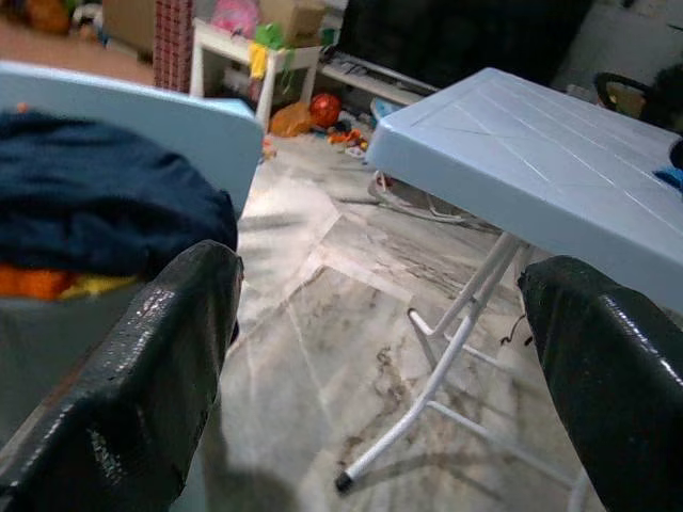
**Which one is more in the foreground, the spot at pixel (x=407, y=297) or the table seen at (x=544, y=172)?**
Closer: the table seen at (x=544, y=172)

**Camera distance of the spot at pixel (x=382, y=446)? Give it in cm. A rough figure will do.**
Estimated at 85 cm.

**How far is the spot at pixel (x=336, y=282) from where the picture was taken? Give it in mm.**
Somewhere near 1331 mm.

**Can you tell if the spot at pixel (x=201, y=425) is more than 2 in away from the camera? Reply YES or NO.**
YES

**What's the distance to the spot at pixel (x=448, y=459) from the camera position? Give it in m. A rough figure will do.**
It's about 0.95 m away.

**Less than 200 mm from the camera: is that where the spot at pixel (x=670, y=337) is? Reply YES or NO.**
YES

